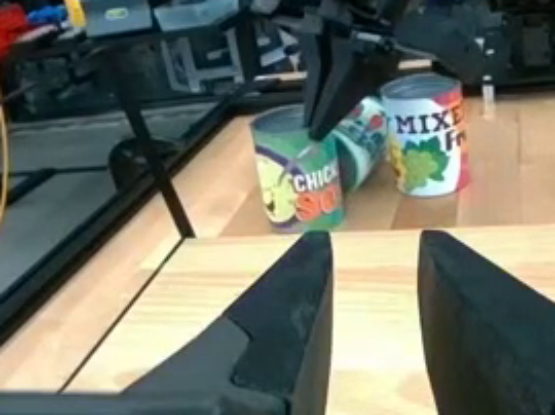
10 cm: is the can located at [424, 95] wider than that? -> no
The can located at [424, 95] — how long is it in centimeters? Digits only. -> 9.8
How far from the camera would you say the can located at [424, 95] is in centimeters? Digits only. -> 51.2
